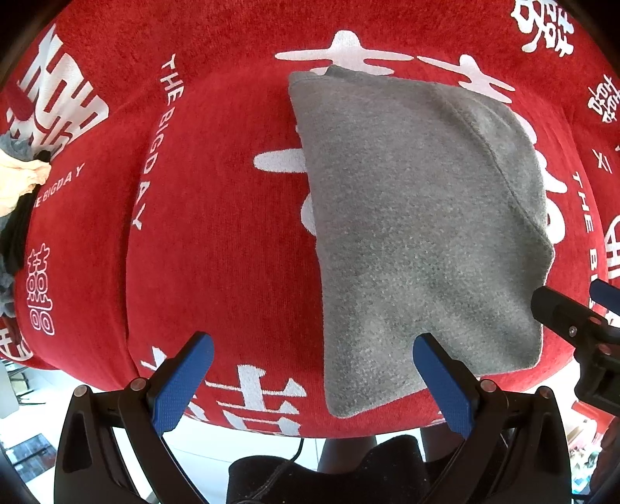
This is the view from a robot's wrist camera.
How far away from the viewer does the spot at pixel (265,364) sit? (Unit: mm)

~167 mm

what is distance of the red cloth-covered table at (217,240) to the camera
(Unit: mm)

~177 mm

the spot at pixel (274,149) or the grey fleece garment at (419,233) nearer to camera

the grey fleece garment at (419,233)

Quick one: depth of the spot at pixel (379,170)? (Unit: mm)

~118 mm

